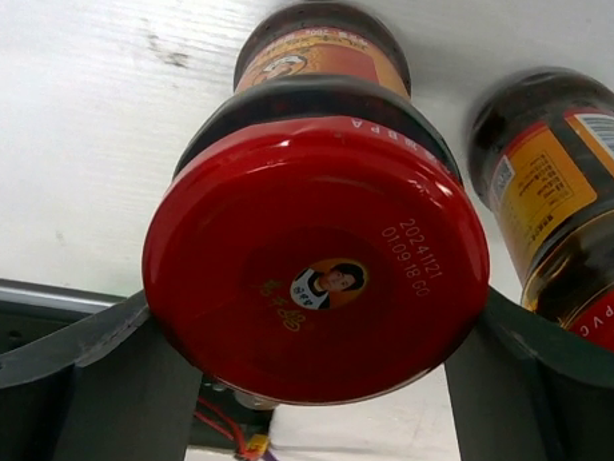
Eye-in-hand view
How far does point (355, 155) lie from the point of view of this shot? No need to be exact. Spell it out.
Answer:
three inches
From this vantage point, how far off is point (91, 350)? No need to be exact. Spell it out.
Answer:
three inches
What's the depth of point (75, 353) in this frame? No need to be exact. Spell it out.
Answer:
three inches
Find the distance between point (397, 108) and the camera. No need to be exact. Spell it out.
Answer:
four inches
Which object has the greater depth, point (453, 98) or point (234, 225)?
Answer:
point (453, 98)
